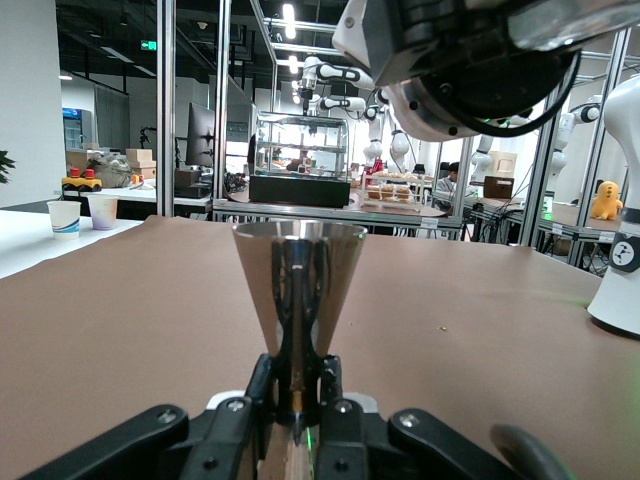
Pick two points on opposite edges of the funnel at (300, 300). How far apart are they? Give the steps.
Physical size ≈ 6.7 cm
Opposite edges: (300, 221), (300, 414)
Size in pixels = 414 - 221 = 193 px
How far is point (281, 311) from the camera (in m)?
0.118
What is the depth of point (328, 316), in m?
0.123
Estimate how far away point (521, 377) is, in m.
0.432
